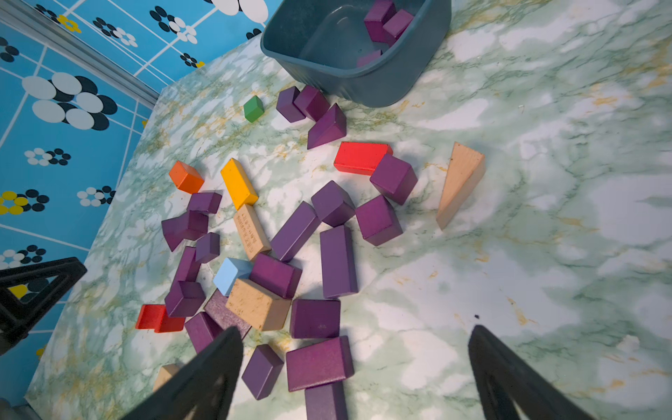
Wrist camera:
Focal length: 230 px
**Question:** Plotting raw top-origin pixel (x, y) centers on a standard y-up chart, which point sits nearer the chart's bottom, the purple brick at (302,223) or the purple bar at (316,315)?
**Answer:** The purple brick

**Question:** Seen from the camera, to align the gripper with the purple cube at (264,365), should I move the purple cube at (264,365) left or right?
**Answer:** Right

